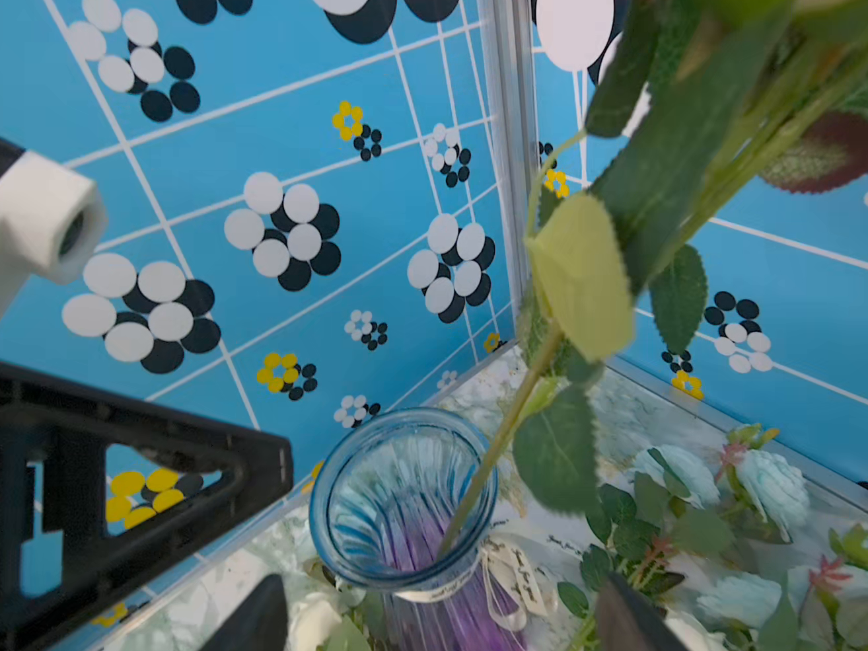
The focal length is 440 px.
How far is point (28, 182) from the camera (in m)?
0.144
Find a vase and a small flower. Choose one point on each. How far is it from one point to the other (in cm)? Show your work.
Vase: pixel (394, 479), depth ≈ 27.6 cm
Small flower: pixel (772, 482), depth ≈ 35.8 cm
Offset in the image plane ≈ 29.9 cm
Depth offset = 35.8 - 27.6 = 8.2 cm
Distance = sqrt(offset in the image plane^2 + depth offset^2) = sqrt(29.9^2 + 8.2^2) = 31.0 cm
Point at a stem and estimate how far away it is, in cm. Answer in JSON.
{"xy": [477, 484], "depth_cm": 20.5}
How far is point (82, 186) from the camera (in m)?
0.153
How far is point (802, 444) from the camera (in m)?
0.448
